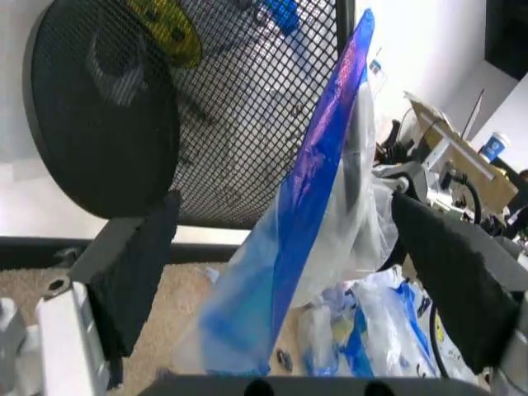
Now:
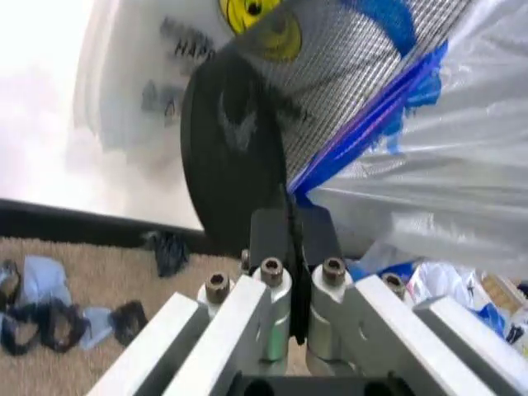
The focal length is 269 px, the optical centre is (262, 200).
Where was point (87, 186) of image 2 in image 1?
out of view
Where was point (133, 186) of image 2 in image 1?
[42, 204]
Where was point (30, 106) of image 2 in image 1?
out of view
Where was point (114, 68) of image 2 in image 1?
out of view
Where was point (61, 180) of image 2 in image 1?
out of view
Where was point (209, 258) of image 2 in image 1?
hidden
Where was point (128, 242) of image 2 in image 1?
[42, 263]
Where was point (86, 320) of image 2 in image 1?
out of view
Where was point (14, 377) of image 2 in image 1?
out of view
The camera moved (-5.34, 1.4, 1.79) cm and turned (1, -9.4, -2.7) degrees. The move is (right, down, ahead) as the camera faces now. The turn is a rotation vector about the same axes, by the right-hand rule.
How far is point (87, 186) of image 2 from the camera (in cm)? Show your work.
In image 1: out of view, so can't triangulate
Depth ≈ 40.4 cm
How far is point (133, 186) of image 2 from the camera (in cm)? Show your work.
In image 1: (42, 204)
Lens distortion: small
Corrected for the turn = (42, 204) rotated by (-1, 9.4, 2.7) degrees = (107, 200)
Parallax in x = 107 - 133 = -26 px
Pixels from centre = 107 - 262 = -155 px
Depth = (focal length × move right - pixels from centre × move ahead) / parallax = (269 × (-5.34) - (-155) × 1.79) / (-26) = (-1436.46 - (-277.45)) / (-26) = -1159.01 / (-26) = 44.6 cm
